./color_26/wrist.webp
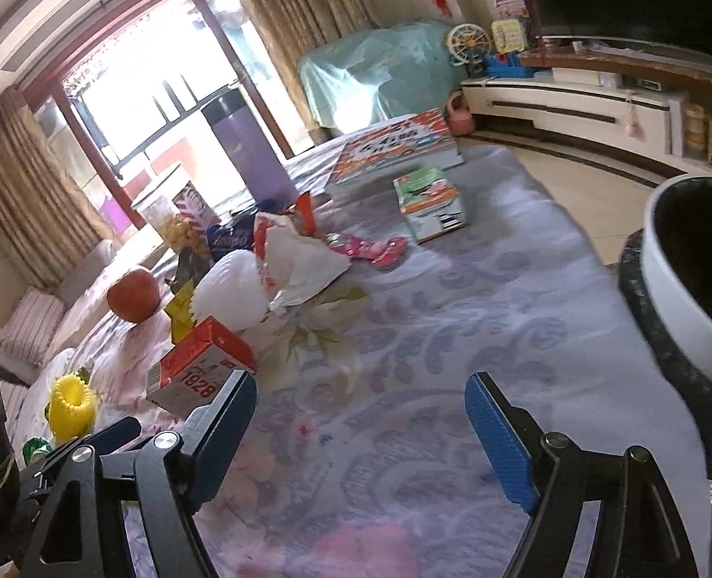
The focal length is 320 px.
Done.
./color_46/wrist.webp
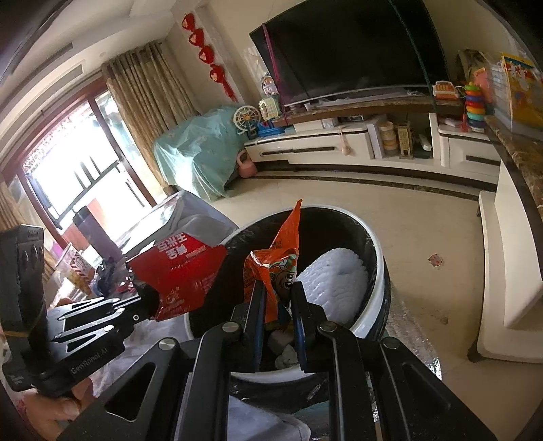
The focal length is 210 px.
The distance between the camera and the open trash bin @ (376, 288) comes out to 12.9 centimeters.
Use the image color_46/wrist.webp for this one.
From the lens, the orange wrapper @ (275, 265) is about 11.9 centimeters away.
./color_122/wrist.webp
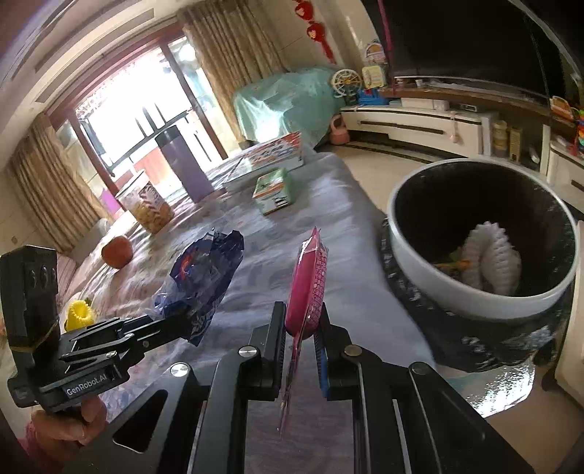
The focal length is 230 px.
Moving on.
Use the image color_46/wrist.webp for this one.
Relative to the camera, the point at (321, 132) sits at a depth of 118.6 centimeters.
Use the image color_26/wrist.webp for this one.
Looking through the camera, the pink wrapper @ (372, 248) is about 27.6 centimeters away.
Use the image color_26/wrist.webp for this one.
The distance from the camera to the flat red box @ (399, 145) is 37.7 centimeters.
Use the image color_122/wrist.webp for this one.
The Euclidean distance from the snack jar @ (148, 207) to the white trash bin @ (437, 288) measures 56.9 centimeters.
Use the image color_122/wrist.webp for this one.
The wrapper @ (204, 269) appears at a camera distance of 16.1 centimeters.
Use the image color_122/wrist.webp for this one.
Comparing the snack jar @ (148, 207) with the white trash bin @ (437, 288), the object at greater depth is the snack jar.
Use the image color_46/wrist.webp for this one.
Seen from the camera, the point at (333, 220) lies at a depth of 22.6 centimeters.
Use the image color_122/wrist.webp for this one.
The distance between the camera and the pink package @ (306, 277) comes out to 9.1 centimeters.
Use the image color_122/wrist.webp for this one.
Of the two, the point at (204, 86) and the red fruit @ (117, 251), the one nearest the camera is the red fruit @ (117, 251).
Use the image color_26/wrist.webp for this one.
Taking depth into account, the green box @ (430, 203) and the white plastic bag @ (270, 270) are 13.3 centimeters apart.
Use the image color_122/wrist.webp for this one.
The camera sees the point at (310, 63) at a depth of 173.2 centimeters.
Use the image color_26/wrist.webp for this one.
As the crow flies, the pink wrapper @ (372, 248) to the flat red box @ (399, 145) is 18.1 centimeters.
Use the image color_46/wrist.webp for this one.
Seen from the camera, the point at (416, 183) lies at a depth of 91.8 centimeters.
